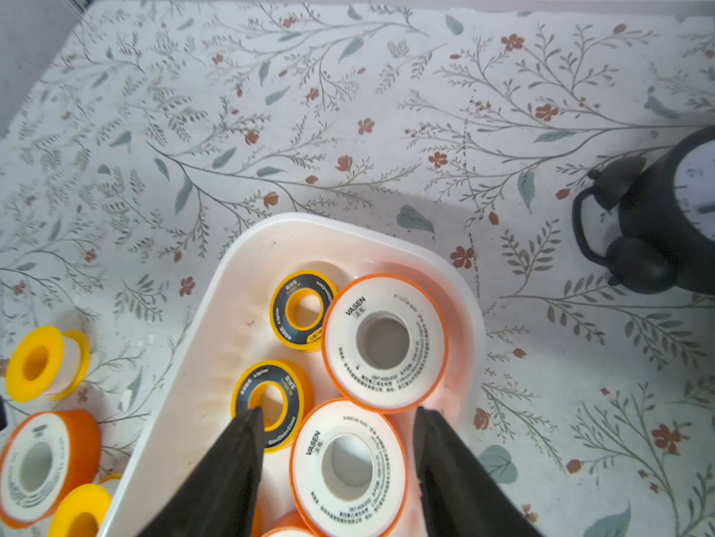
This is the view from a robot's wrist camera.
If horizontal pixel positions are counted from the image's right edge, is the clock located at 704,208's value larger or smaller than the gripper's?
=> smaller
Which way in the image would the orange spool located at 48,458 need to slide to cover the clock located at 704,208, left or right?
=> right
Suppose the right side of the image were blacked out. Would the yellow sealing tape spool located at 52,356 be hidden?
=> no
If the orange spool located at 48,458 were pushed sideways toward the image's middle, would it go left or right?
=> right
Suppose the wrist-camera picture is spun 180 degrees. Of the orange spool located at 48,458 or the clock located at 704,208, which ends up closer to the image's bottom?
=> the clock
